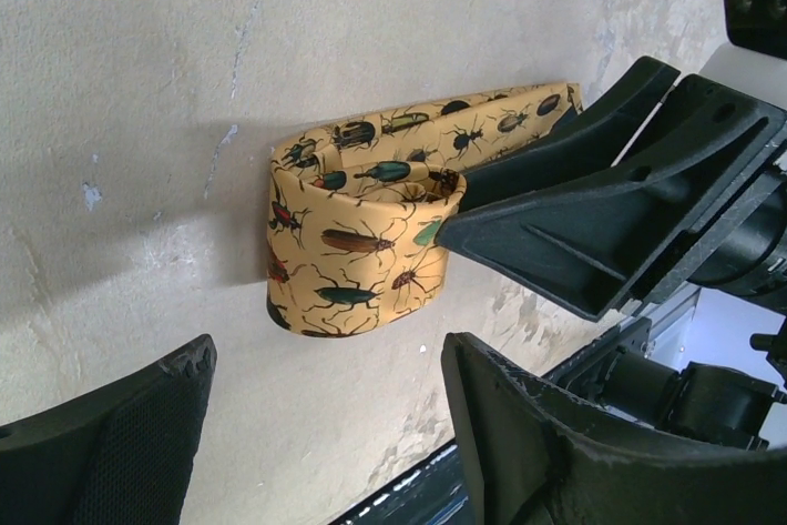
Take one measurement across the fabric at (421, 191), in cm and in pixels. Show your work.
True size ~ 9.1 cm
Edge pixels: (406, 107), (440, 291)
Size in the image = sqrt((440 - 406)**2 + (291 - 107)**2) = 187 px
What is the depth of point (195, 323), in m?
0.198
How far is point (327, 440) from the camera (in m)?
0.273
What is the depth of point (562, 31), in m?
0.303
